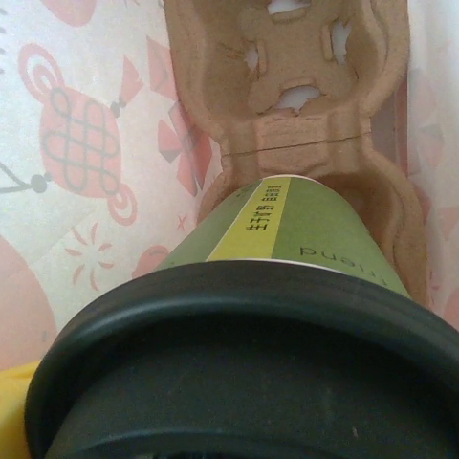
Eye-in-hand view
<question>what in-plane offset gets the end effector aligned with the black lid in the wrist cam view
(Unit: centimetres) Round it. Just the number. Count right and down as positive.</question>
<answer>(-1, -3)</answer>
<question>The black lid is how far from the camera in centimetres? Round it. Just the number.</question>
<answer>6</answer>
